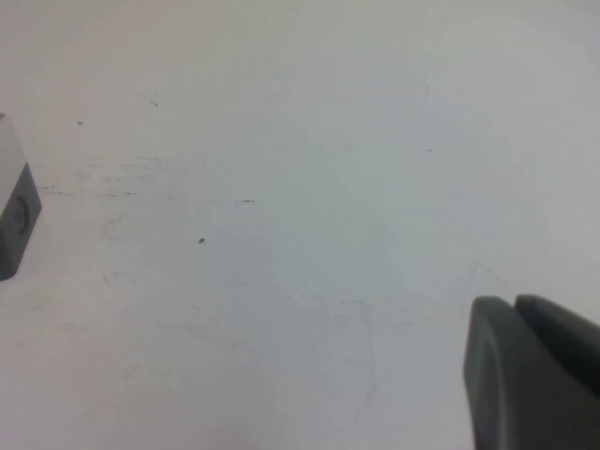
proximity winner the surface at 433,23 vs the surface at 429,98 = surface at 429,98
proximity winner the surface at 501,121 vs the surface at 17,327 = surface at 17,327
proximity winner the surface at 451,143 vs the surface at 55,308 = surface at 55,308
distance camera to the surface at 472,46 (inches) = 20.4
the surface at 17,327–the surface at 451,143 distance (inches) = 11.4
the surface at 501,121 distance from the surface at 429,98 (inches) = 2.3
